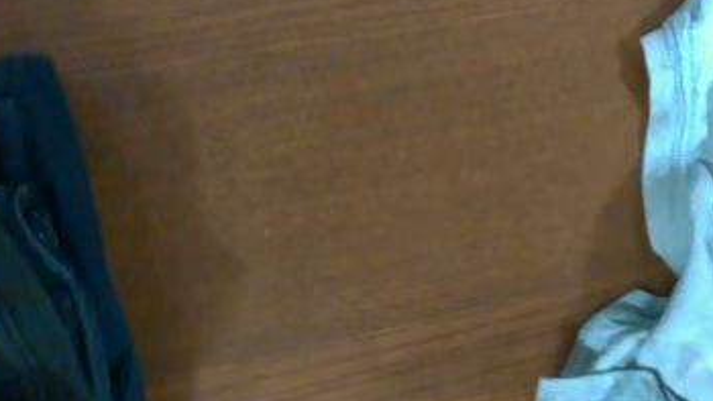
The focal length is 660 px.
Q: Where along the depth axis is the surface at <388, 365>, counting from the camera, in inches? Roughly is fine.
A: Approx. 12 in.
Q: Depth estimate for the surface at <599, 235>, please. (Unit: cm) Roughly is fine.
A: Approx. 30 cm.
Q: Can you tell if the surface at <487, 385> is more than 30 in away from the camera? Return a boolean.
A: False
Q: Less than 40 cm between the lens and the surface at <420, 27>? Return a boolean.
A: True
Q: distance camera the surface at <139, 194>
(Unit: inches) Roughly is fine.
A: Approx. 13 in.
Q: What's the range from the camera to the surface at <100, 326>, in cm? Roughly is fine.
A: Approx. 28 cm.
